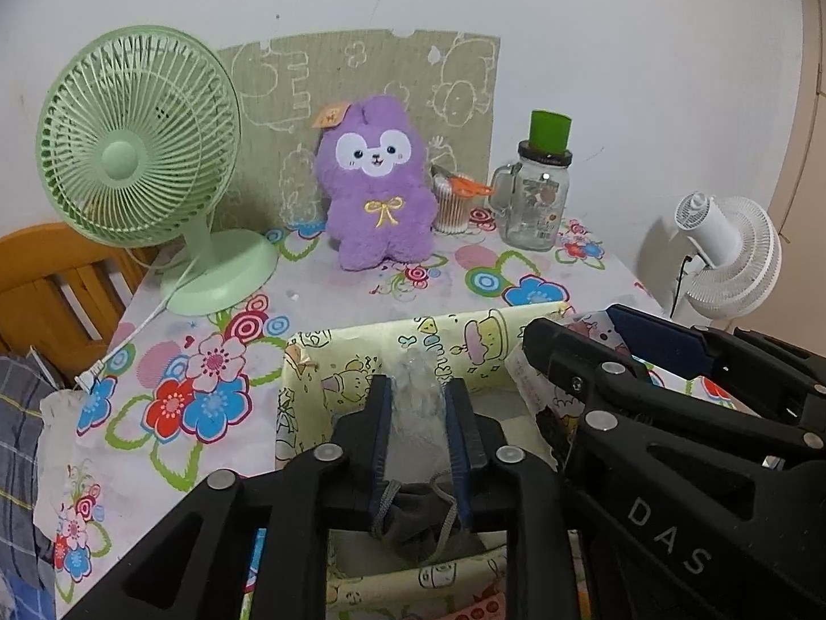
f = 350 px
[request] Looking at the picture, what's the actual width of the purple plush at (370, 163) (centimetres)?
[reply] About 12.0 centimetres.
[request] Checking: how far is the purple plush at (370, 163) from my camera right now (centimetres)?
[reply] About 38.6 centimetres.
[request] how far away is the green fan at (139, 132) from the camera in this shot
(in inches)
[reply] About 7.5 inches.
